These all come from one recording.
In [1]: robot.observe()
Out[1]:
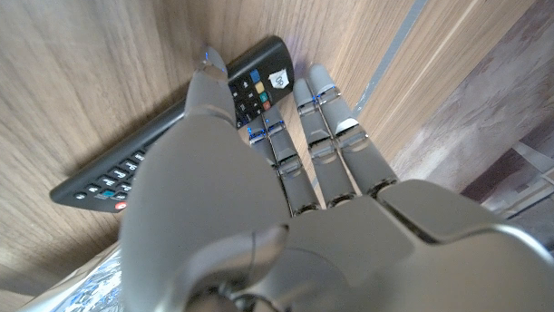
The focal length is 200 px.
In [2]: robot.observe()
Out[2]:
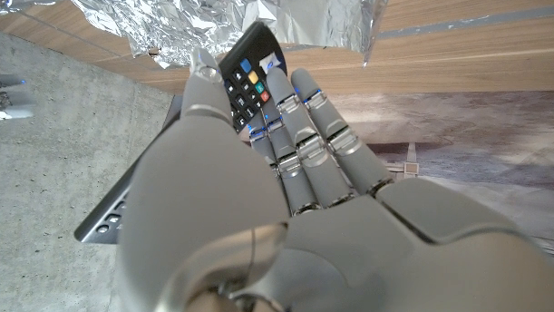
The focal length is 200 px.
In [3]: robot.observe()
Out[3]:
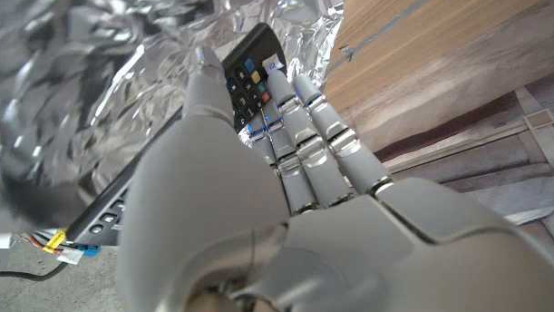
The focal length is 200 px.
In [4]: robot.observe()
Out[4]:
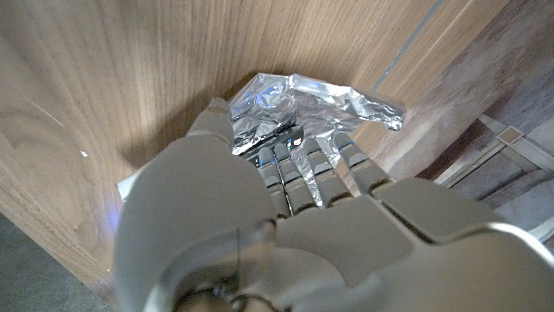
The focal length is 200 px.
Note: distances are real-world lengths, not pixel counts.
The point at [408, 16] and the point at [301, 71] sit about seventeen centimetres from each other.
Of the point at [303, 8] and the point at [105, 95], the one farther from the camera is the point at [303, 8].
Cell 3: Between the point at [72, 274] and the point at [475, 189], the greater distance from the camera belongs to the point at [72, 274].
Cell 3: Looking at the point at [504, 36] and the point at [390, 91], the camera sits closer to the point at [504, 36].
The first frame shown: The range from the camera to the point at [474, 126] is thirty-eight centimetres.
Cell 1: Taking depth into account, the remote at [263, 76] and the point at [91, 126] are nine centimetres apart.
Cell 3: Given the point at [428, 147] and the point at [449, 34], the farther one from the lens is the point at [428, 147].
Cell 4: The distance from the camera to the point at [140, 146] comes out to nineteen centimetres.
